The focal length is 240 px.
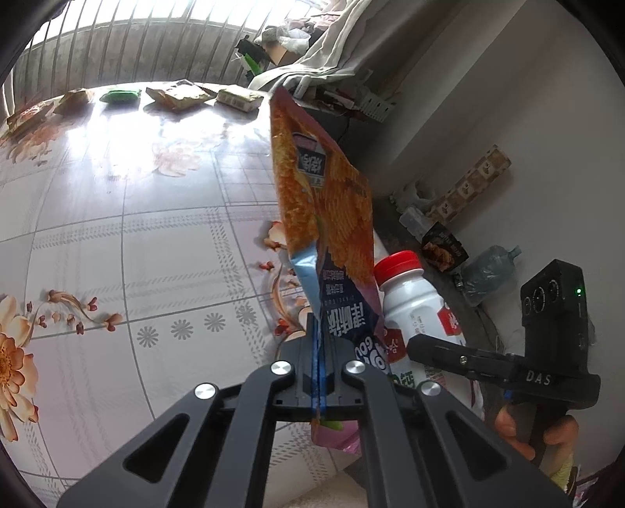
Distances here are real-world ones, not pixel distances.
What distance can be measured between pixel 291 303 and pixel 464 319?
4.535 feet

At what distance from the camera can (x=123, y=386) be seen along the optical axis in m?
0.098

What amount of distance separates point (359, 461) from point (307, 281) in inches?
6.45

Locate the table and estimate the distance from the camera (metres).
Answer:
(117, 235), 0.146 metres

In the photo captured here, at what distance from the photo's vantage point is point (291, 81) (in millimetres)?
732

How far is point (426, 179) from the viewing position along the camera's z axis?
154.6 cm

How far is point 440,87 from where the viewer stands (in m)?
0.846

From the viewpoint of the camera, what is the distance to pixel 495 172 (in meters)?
1.049

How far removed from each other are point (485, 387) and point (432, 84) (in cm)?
167.4

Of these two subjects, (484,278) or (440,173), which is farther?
(440,173)

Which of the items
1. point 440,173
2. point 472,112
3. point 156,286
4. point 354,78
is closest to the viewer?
point 156,286

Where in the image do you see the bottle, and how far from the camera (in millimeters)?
(410,305), 163 millimeters

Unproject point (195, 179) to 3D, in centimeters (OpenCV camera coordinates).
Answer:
(-12.0, -8.5, 21.7)

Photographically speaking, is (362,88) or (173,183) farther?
(362,88)

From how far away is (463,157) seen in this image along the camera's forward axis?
1305 mm

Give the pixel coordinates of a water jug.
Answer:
(488, 270)

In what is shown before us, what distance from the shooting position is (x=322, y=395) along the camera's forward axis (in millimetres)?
72

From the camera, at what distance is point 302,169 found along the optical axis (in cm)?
11.0

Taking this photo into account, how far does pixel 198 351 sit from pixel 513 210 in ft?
5.763

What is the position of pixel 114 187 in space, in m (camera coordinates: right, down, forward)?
(-0.190, -0.072, 0.163)
